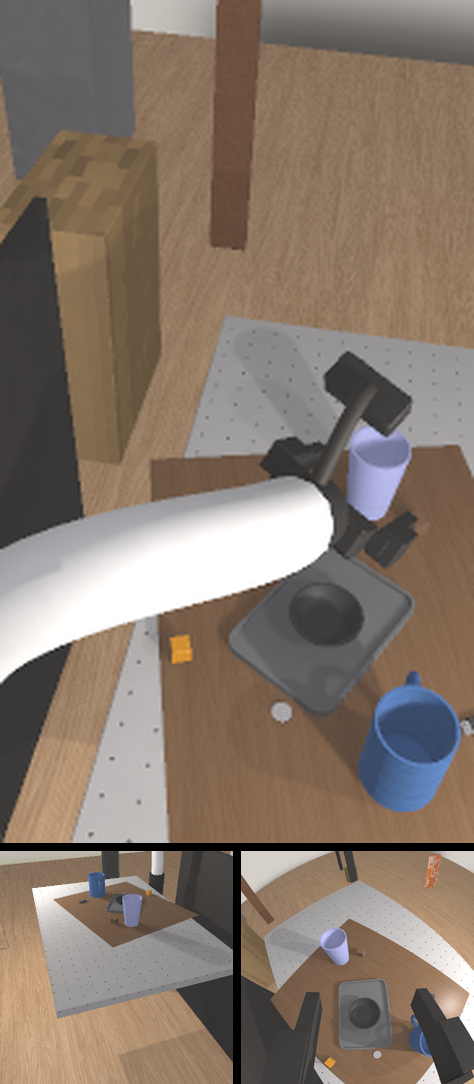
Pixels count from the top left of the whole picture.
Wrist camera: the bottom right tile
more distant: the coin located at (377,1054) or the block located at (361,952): The block.
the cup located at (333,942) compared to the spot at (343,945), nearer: The spot at (343,945).
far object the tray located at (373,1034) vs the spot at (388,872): The spot at (388,872).
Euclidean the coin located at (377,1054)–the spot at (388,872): 291.4 cm.
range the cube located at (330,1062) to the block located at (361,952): 34.0 cm.
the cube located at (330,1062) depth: 30.3 cm.
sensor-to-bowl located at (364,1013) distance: 37.0 cm.
